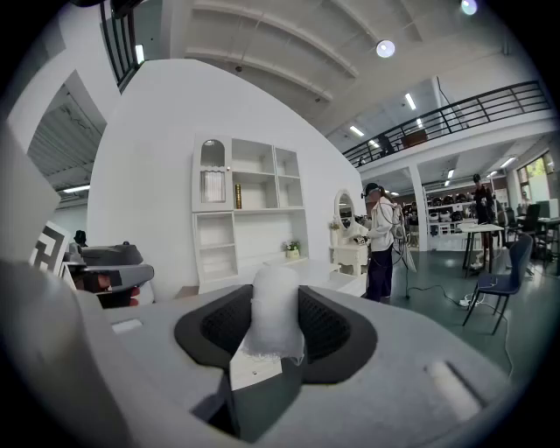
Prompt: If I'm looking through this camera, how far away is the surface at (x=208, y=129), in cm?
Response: approx. 105.9 cm

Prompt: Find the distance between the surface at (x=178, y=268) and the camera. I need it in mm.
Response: approx. 881 mm

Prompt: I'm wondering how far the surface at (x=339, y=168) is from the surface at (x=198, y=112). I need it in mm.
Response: approx. 2126 mm

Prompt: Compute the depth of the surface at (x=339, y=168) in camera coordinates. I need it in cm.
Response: approx. 202.3 cm

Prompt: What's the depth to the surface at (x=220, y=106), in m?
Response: approx. 1.124 m

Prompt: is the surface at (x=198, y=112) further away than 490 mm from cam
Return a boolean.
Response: true

